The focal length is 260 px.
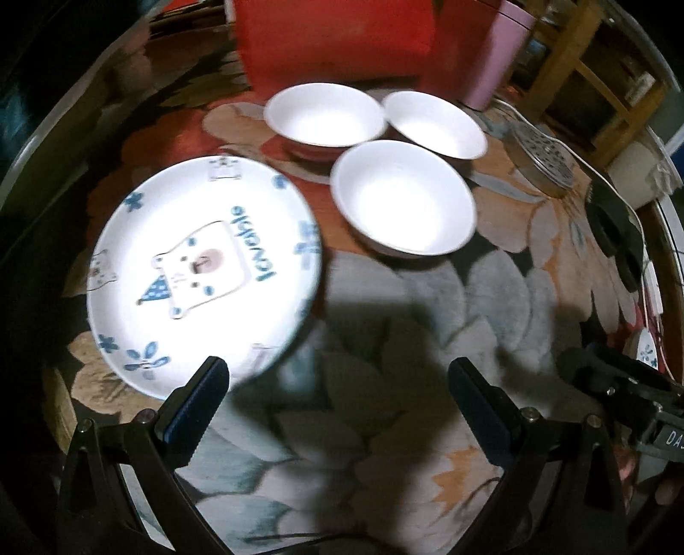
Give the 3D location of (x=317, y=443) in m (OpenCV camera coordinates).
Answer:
(-0.016, 0.111, 0.160)

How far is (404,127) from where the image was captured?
0.801 ft

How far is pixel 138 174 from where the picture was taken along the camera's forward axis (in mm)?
211

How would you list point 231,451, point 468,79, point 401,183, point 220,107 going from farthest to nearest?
point 468,79
point 220,107
point 401,183
point 231,451

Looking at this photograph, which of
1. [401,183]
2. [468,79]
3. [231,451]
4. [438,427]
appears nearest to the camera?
[231,451]

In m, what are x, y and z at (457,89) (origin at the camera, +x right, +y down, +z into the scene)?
(0.165, -0.276, 0.267)

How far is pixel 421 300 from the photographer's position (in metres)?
0.204

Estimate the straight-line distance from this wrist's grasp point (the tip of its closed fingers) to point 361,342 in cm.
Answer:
6.0

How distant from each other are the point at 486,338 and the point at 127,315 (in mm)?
298

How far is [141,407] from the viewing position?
0.145m

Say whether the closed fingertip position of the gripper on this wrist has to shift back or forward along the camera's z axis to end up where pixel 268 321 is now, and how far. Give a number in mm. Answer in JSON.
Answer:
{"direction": "forward", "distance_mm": 42}

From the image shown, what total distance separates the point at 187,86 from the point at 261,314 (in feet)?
1.305

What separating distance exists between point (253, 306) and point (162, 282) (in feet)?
0.263

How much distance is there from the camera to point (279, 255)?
0.622 feet

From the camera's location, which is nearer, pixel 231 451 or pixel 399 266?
pixel 231 451

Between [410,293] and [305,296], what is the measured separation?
0.090 meters

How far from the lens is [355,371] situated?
7.11 inches

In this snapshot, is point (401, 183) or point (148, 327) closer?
point (148, 327)

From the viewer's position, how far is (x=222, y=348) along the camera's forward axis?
165 millimetres

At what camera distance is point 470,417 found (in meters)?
0.084

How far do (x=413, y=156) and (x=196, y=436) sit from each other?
9.25 inches

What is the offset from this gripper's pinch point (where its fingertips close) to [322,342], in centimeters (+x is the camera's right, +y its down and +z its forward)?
(-1.3, 0.7, 5.4)

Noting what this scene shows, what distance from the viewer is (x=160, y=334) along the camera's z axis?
0.159m

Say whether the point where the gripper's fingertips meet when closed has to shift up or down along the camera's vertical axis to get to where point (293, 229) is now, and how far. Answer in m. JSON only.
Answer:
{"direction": "up", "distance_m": 0.074}

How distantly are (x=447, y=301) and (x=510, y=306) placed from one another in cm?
7.4

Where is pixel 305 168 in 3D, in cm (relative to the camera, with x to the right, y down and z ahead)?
(-3.4, -11.2, 23.4)

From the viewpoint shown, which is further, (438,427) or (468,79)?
(468,79)
